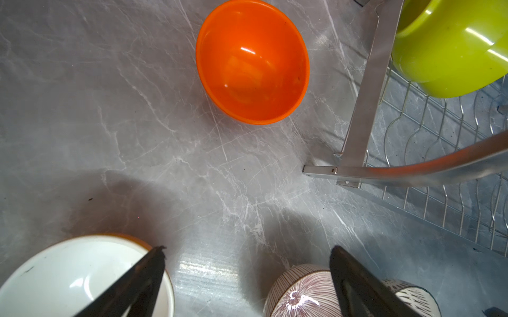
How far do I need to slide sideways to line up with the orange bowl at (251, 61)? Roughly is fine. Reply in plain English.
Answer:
I need to move sideways to line up with the orange bowl at (251, 61), and the move is 3 mm to the right.
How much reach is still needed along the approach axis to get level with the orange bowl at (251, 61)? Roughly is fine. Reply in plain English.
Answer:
The forward offset of the orange bowl at (251, 61) from the gripper's fingertips along the gripper's pointing direction is 158 mm.
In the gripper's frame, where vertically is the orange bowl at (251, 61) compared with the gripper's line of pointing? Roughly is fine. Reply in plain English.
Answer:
In the wrist view, the vertical jog that puts the tool tip in line with the orange bowl at (251, 61) is 86 mm up.
